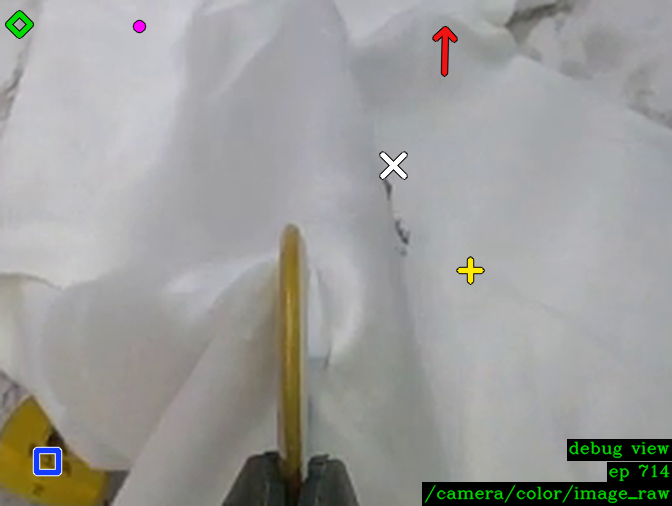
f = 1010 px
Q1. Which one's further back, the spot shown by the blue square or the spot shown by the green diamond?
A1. the spot shown by the green diamond

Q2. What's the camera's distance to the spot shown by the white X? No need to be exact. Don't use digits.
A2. seventeen inches

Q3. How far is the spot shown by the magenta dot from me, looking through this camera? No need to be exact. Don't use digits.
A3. eighteen inches

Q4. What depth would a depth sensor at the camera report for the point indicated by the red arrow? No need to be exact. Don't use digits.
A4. nineteen inches

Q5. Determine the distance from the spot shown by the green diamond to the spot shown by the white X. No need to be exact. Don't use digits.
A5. seven inches

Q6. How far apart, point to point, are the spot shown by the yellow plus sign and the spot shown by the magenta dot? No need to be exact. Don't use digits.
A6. seven inches

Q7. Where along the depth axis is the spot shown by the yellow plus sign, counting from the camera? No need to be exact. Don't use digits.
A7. seventeen inches

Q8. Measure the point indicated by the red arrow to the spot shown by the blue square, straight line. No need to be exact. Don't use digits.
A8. eleven inches

